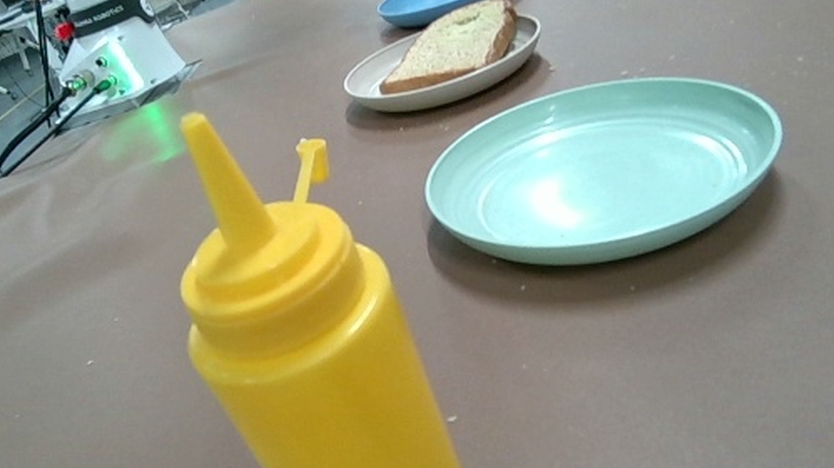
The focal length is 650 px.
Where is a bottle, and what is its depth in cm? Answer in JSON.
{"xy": [331, 412], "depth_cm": 13.6}
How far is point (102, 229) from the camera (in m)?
0.616
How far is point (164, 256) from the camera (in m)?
0.523
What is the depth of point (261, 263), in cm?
12.7
